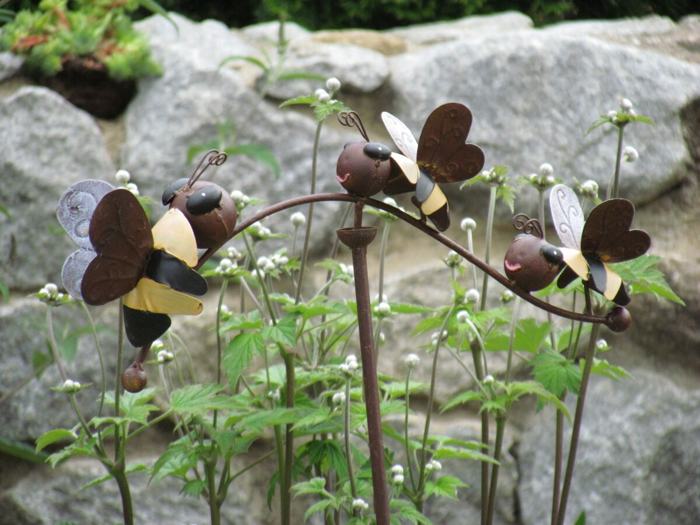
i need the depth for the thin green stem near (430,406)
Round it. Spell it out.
One hundred eleven centimetres.
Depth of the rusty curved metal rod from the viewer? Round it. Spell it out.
Eighty-seven centimetres.
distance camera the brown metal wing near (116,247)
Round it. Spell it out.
Seventy-seven centimetres.
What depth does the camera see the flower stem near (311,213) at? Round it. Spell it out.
One hundred thirteen centimetres.
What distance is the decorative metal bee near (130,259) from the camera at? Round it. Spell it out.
Seventy-eight centimetres.
